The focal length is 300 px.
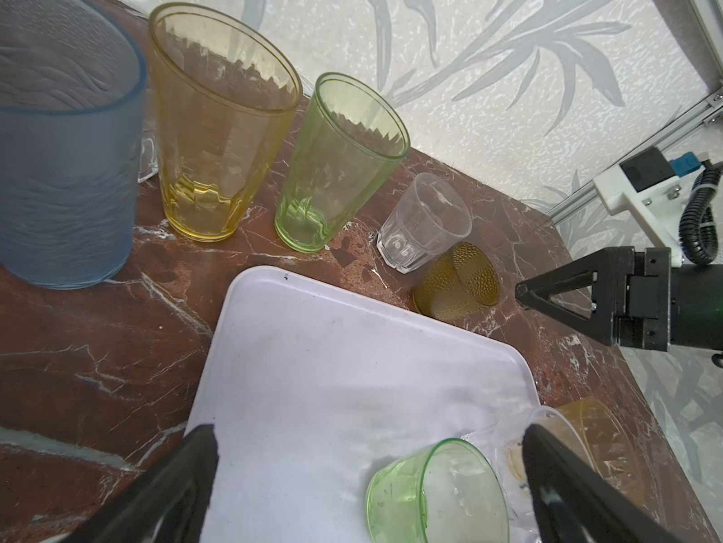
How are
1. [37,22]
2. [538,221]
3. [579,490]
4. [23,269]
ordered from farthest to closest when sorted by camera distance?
1. [538,221]
2. [23,269]
3. [37,22]
4. [579,490]

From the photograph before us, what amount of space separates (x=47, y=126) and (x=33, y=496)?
0.169 meters

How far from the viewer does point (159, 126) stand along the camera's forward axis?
188 mm

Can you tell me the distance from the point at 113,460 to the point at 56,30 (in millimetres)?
210

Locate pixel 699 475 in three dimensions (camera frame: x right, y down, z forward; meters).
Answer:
(0.619, 0.348, 0.535)

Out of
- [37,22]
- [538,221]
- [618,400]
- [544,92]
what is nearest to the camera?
[37,22]

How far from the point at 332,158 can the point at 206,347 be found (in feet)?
0.525

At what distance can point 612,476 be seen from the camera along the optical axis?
0.942ft

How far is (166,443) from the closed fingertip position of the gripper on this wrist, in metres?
0.166

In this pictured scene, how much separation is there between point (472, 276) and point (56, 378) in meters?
0.330

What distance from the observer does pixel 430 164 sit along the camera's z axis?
1.868ft

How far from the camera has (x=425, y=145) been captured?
0.608 metres

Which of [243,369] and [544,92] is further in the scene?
[544,92]

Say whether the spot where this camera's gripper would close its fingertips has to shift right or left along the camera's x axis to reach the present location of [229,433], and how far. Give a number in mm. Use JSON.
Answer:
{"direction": "left", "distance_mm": 92}

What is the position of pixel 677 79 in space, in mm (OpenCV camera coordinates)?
(602, -342, 555)

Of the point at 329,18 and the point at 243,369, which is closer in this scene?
the point at 243,369

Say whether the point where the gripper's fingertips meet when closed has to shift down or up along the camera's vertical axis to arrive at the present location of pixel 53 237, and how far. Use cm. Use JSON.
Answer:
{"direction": "up", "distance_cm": 6.6}

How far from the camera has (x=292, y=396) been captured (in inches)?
9.50

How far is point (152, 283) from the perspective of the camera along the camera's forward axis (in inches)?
9.15

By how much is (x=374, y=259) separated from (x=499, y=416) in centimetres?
22.4

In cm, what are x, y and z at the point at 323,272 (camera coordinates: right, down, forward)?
(-3.9, 0.1, 32.0)

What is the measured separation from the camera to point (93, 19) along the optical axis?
146mm

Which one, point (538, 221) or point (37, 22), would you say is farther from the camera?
point (538, 221)

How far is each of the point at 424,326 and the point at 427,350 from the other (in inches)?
1.00

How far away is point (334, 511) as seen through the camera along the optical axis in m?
0.219

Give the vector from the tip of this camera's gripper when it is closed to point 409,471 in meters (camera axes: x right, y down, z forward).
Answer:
(0.028, 0.070, 0.100)

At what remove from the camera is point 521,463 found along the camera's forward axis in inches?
12.43
